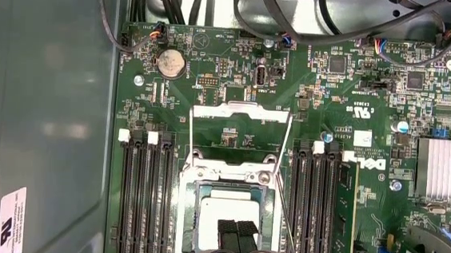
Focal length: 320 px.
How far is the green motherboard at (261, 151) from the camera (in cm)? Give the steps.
Real size ≈ 22.6 cm
Endpoints: (112, 151), (420, 153)
Size in the image = √((420 − 112)² + (153 − 151)²) = 308 px
Depth = focal length × real size / size in the image = 320 × 22.6 / 308 = 23.5 cm
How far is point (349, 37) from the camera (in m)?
0.226
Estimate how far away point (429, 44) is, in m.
0.232
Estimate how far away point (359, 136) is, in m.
0.232
